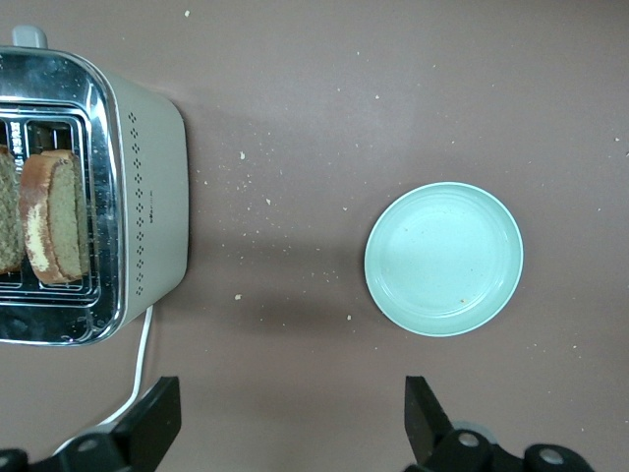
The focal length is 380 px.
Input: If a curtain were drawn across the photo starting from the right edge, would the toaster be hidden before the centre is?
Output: no
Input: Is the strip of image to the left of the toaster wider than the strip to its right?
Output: no
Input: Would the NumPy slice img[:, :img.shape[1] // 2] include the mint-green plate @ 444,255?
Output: no
